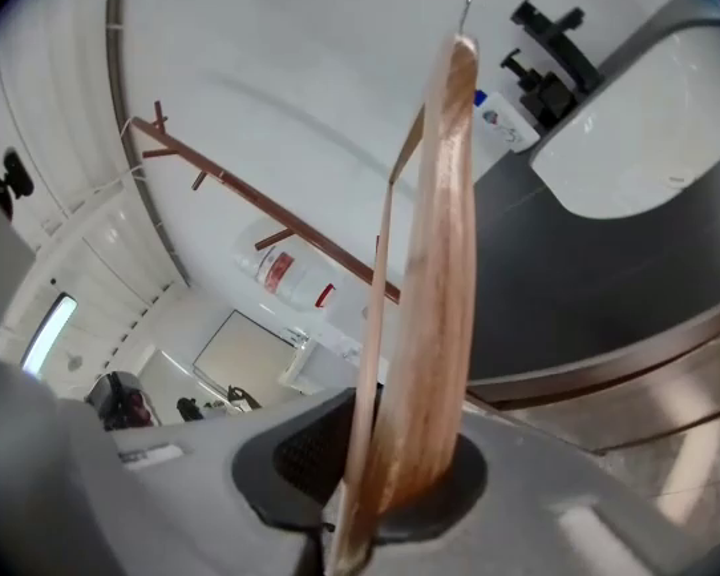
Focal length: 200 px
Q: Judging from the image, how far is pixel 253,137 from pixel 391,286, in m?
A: Around 0.684 m, point to point.
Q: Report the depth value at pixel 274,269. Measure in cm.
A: Looks like 72.0 cm.
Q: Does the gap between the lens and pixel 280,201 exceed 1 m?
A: no
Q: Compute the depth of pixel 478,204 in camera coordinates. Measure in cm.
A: I'd estimate 34.1 cm.
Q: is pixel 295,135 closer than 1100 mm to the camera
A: yes
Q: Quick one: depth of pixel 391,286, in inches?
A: The camera is 17.7 in from pixel 391,286.
